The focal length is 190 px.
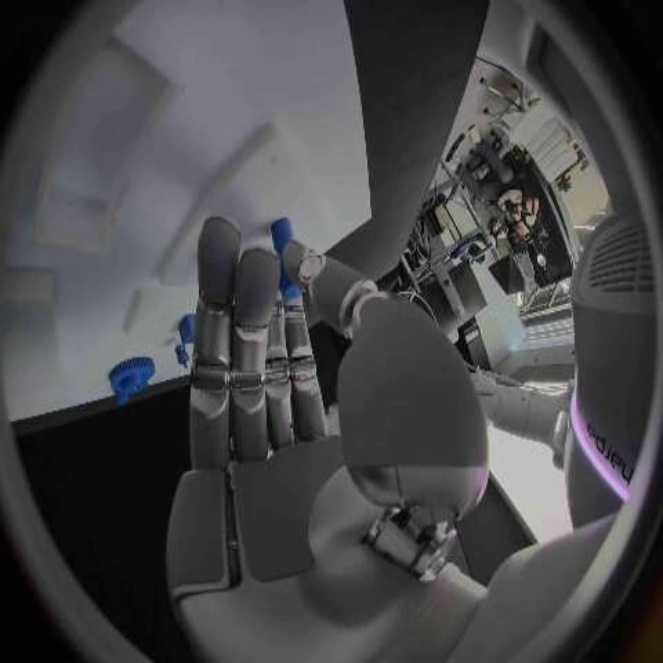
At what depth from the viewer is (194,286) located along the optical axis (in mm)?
128

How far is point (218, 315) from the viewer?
0.072 meters

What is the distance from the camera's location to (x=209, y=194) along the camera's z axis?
0.246 ft

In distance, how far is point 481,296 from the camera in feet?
3.308

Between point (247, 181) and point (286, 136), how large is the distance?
29mm

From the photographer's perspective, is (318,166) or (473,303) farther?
(473,303)

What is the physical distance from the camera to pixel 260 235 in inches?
5.05

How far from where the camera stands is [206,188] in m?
0.072

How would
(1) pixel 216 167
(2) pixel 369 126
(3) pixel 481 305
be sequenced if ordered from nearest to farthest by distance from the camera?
1. (1) pixel 216 167
2. (2) pixel 369 126
3. (3) pixel 481 305

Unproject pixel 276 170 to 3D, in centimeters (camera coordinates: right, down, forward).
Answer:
(-2.8, -7.3, 8.8)

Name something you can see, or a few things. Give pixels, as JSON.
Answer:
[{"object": "gear", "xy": [133, 377]}]

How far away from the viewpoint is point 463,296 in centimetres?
105.5

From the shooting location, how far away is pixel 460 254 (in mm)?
1115

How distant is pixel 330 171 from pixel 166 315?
16.9 centimetres

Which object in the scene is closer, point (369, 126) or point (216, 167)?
point (216, 167)

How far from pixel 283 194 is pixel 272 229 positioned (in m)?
0.024

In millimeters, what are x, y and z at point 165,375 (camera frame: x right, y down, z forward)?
(-268, 58, 233)

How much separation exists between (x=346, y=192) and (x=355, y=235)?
8.9 centimetres
